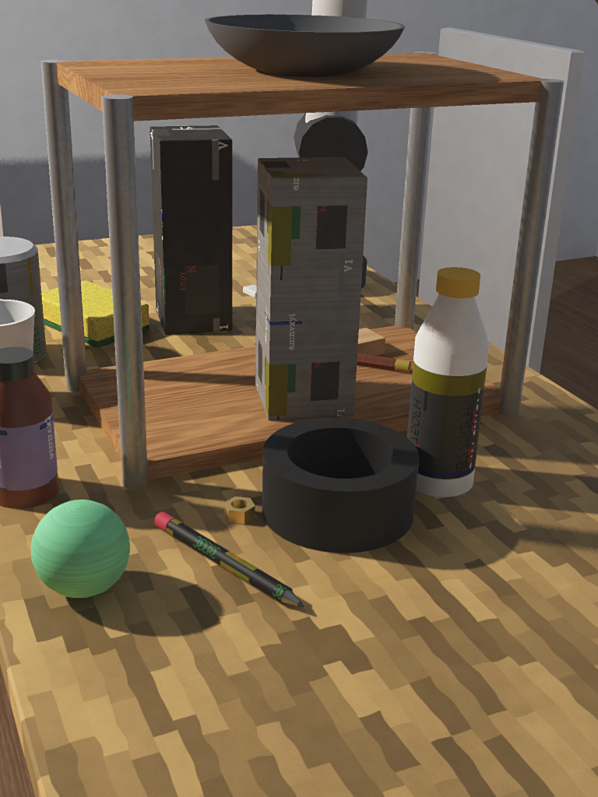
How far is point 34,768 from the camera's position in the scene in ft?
1.64

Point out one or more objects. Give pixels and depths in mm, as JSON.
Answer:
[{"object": "marker", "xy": [227, 560], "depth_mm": 651}, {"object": "bowl", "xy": [304, 45], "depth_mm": 703}]

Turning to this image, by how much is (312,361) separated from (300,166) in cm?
15.3

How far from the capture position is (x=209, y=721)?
53.2 cm

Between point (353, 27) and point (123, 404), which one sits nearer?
point (123, 404)

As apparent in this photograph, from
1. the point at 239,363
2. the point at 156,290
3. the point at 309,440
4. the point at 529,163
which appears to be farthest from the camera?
the point at 156,290

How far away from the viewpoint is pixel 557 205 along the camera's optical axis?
2.49m

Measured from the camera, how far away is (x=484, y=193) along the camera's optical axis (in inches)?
107.28

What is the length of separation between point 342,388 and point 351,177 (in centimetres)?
17.3

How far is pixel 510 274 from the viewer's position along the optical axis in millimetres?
2673

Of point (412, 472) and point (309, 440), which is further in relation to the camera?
point (309, 440)

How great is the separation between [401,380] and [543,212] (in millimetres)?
195

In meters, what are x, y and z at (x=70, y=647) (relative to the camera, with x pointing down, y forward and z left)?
(0.144, 0.583, 0.132)

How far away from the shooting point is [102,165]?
3.34 m

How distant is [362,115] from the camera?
3684mm

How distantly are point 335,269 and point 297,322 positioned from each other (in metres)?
0.05

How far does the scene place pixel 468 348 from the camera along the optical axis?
0.70 m

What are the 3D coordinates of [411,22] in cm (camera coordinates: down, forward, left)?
(-135.2, 362.4, -40.5)
